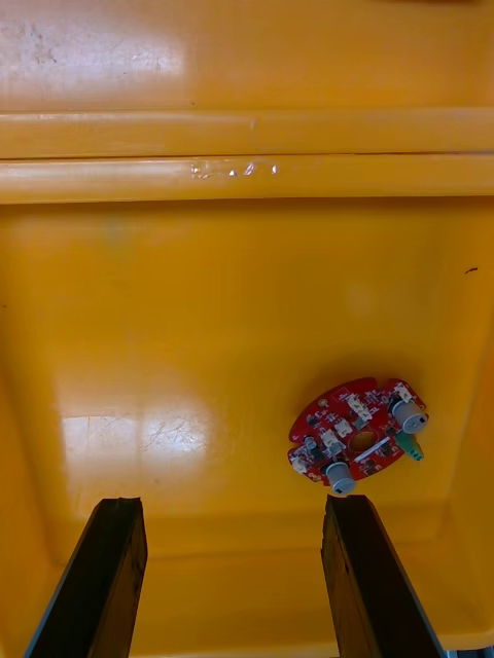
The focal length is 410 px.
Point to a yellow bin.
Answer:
(248, 256)

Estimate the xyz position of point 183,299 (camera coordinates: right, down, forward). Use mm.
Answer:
(-30, -11, 231)

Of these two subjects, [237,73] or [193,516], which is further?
[193,516]

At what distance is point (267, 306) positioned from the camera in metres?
0.235

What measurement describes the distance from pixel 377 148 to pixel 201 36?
104 mm

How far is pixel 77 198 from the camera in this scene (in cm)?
15.0

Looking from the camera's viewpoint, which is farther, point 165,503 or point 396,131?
point 165,503

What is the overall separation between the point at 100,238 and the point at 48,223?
0.089ft

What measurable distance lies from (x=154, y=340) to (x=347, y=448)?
12.3 cm

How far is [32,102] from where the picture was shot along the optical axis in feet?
0.631

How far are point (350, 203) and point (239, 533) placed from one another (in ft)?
0.802

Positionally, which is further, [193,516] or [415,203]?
[193,516]

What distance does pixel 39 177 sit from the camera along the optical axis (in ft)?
0.482

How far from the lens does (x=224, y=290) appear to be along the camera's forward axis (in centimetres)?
23.0

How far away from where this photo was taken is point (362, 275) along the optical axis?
0.231 metres

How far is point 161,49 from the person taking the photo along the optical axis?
0.187 meters

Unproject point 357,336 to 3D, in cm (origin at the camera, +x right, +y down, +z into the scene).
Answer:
(7.3, 1.1, 24.6)

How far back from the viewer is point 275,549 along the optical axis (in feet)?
1.008
